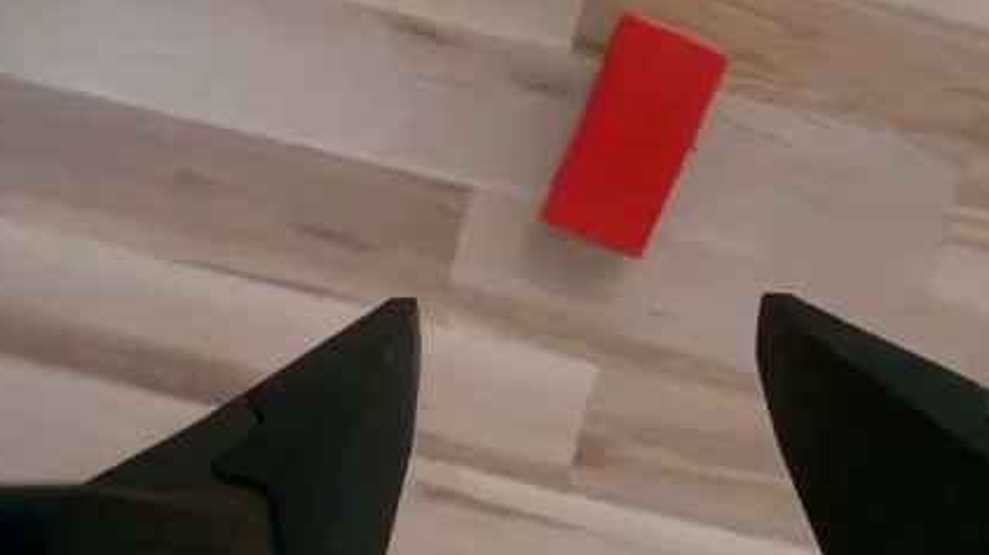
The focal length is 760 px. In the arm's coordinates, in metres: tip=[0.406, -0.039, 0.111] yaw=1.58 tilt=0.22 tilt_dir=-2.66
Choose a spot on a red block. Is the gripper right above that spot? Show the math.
Red block: pixel (633, 132)
Spot straight below the gripper: (600, 202)
Error right in the picture ≈ 0.008 m
Error up in the picture ≈ 0.019 m
Picture right, in the arm's axes = (cos(yaw), sin(yaw)) = (cos(1.58), sin(1.58)) = (-0.009, 1.000)
Picture up, in the arm's axes = (-sin(yaw), cos(yaw)) = (-1.000, -0.009)
Move = error right · picture right + error up · picture up = 0.008 · (-0.009, 1.000) + 0.019 · (-1.000, -0.009) = (-0.019, 0.008) m
Goal = tip + move = (0.406, -0.039) + (-0.019, 0.008) = (0.387, -0.031) m
Length of the move = √((-0.019)² + 0.008²) = 0.021 m
Lined up (within 0.02 m)? 0.021 ≥ 0.02, so no
